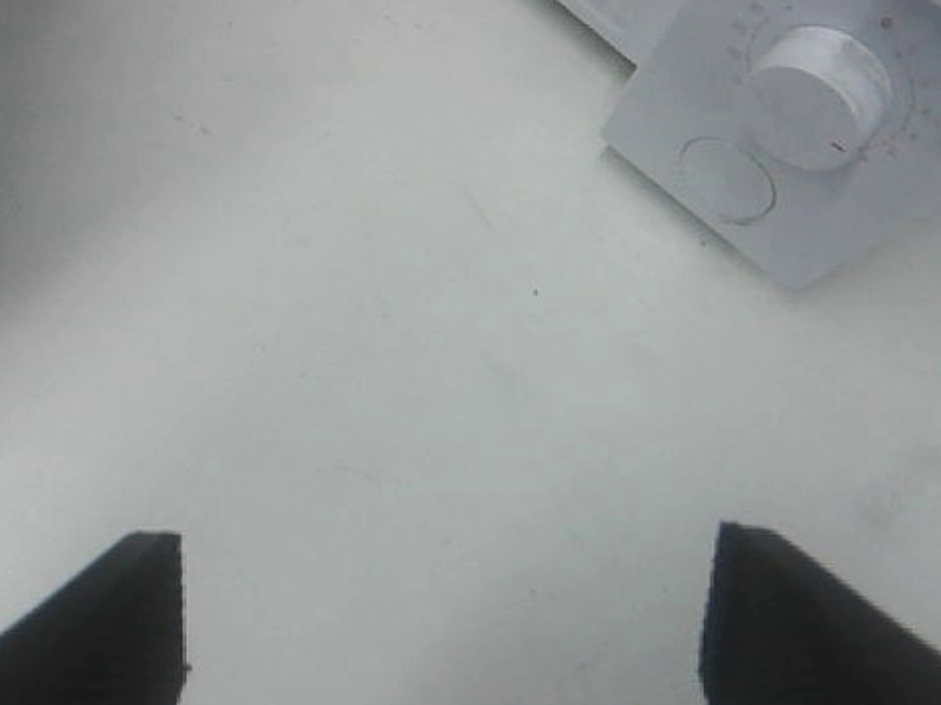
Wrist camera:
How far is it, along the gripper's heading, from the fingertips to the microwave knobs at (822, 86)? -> Roughly 17.7 centimeters ahead of the tips.
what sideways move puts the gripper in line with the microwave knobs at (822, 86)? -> Something like 10.5 centimeters right.
